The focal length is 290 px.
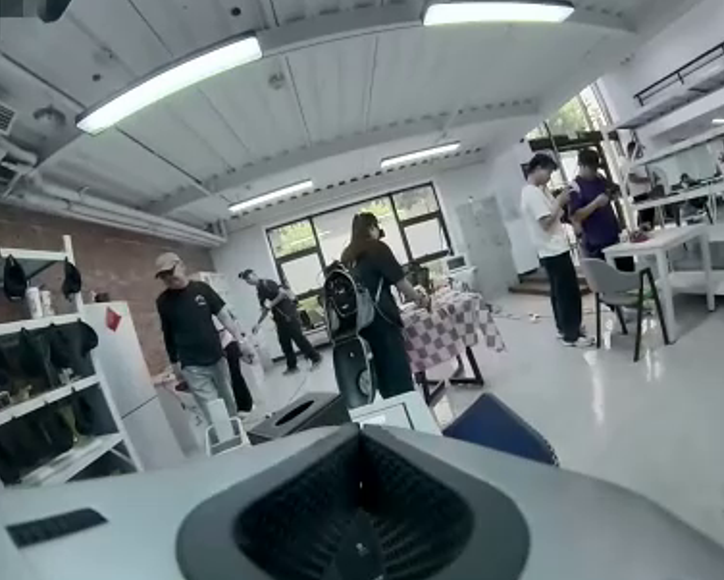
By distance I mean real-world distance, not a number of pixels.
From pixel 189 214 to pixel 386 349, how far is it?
4.201 meters

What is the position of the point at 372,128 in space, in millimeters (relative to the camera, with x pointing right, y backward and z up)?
(135, -3518, 2108)

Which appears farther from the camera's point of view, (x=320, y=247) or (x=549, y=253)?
(x=320, y=247)

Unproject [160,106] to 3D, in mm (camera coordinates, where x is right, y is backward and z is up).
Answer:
(-1671, -1908, 1514)

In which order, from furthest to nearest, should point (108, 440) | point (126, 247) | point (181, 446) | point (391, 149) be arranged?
point (391, 149) > point (126, 247) > point (181, 446) > point (108, 440)

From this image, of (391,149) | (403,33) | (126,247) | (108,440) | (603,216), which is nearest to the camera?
(108,440)

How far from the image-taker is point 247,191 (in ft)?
13.765

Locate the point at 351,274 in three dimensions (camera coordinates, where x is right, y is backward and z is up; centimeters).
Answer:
(-6.3, -172.1, 9.2)

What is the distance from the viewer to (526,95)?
331.9 cm

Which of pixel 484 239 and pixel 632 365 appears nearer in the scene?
pixel 632 365

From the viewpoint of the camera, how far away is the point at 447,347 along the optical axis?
207.3 cm

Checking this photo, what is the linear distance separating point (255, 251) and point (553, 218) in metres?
4.468

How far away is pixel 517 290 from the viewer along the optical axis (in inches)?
194.58

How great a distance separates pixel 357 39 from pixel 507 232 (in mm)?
4344

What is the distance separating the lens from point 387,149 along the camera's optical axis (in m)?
4.089

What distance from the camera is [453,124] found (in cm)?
357.6

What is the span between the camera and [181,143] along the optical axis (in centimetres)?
254.1

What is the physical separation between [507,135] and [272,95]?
405.0 centimetres

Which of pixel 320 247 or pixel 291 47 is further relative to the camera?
pixel 320 247

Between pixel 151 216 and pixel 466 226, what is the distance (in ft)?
16.258

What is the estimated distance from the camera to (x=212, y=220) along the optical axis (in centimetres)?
476.0

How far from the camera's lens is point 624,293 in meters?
1.684

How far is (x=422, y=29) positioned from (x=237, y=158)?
2513 millimetres
